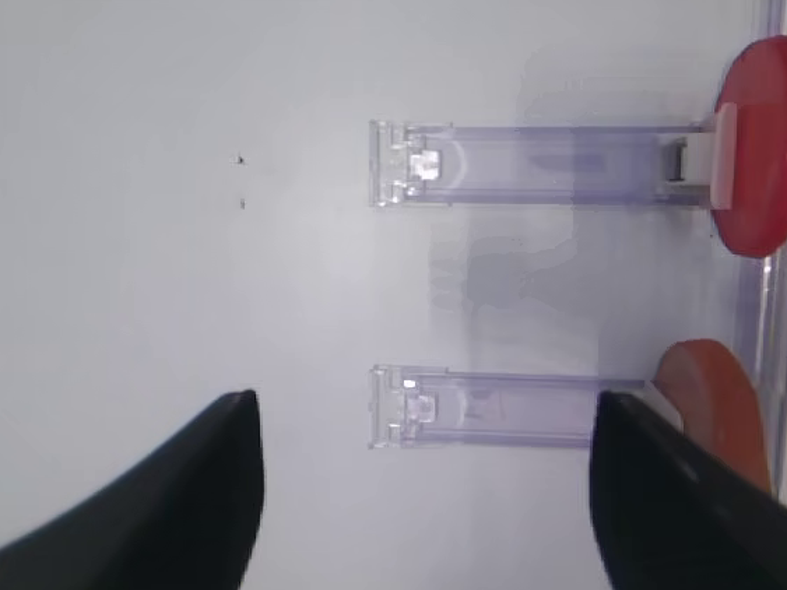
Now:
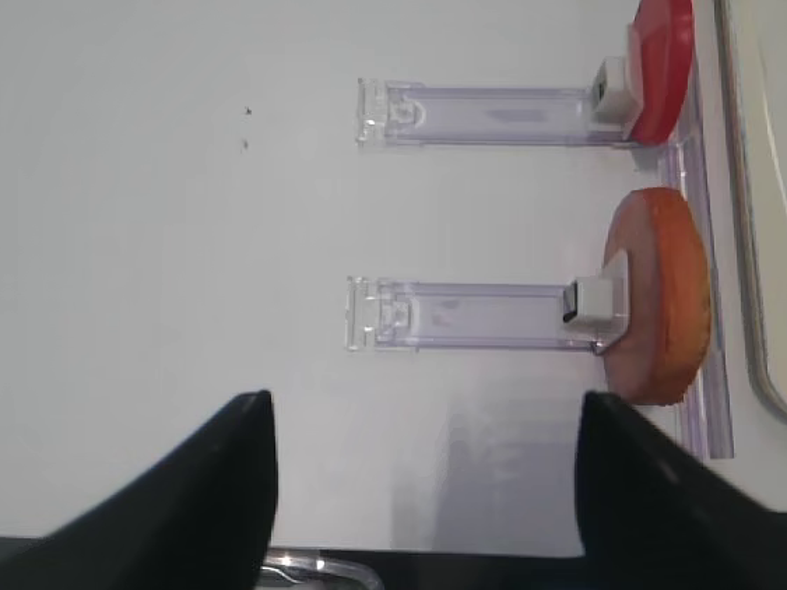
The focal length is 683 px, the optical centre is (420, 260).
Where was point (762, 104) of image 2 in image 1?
out of view
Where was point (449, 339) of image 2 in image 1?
[481, 435]
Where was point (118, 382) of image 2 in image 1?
hidden
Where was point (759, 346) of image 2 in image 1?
out of view
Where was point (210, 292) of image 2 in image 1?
[222, 381]
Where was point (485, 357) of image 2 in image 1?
[520, 455]
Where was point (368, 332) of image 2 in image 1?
[393, 427]
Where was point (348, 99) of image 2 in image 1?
[359, 145]
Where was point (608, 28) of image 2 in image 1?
[699, 34]
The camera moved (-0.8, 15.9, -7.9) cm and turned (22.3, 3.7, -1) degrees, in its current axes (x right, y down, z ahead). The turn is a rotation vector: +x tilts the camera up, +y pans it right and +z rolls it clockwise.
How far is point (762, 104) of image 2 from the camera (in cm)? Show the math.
Same point in image 1: out of view, so can't triangulate
Estimated depth ≈ 38.0 cm
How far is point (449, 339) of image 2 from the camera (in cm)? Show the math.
Same point in image 1: (481, 435)
Lens distortion: small
Corrected for the turn = (481, 435) rotated by (-22.3, -3.7, 1) degrees = (438, 768)
Shift in y = 768 − 339 = 429 px
Pixels from centre = 768 − 260 = 508 px
Depth = (focal length × move down − pixels from centre × move ahead) / shift = (683 × 15.9 − 508 × (-7.9)) / 429 = (10859.7 − (-4013.2)) / 429 = 14872.9 / 429 = 34.7 cm
